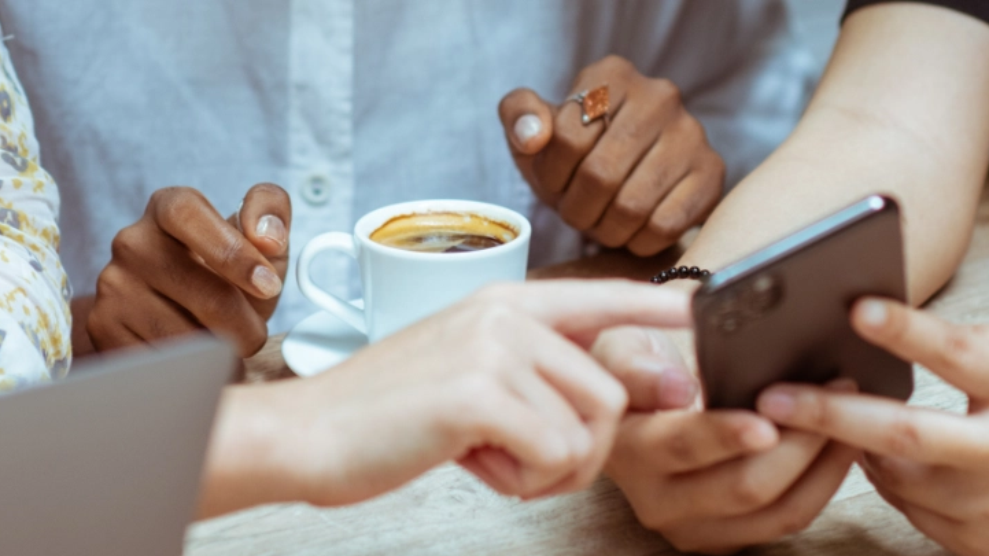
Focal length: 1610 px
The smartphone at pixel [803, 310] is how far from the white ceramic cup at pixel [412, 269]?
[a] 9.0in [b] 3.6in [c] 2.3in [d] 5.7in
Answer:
[a] 9.0in
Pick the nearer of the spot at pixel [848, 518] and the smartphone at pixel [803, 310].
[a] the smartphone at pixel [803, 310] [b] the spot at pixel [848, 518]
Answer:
[a] the smartphone at pixel [803, 310]
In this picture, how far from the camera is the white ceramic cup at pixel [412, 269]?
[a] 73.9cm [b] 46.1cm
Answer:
[a] 73.9cm
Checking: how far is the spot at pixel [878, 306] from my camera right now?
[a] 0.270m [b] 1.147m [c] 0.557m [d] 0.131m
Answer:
[c] 0.557m
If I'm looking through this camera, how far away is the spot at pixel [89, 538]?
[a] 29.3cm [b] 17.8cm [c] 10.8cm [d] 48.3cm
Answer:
[d] 48.3cm
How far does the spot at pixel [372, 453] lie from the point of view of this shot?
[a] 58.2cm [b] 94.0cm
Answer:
[a] 58.2cm
